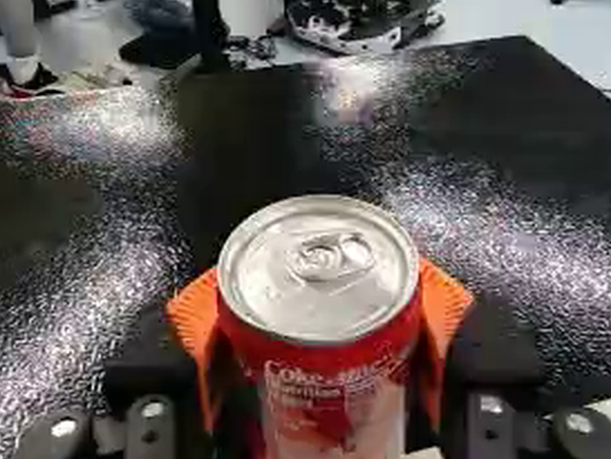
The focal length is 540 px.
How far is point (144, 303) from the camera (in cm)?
25.7
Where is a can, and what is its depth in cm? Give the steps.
Location: (318, 272)
Endpoints: (238, 358), (408, 358)
Apparent size = 408 - 238 = 170 px
Physical size ≈ 4.3 cm
Distance = focal length * physical size / apparent size = 540 * 4.3 / 170 = 13.7 cm
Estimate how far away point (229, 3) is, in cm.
287.6
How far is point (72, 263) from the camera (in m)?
0.28
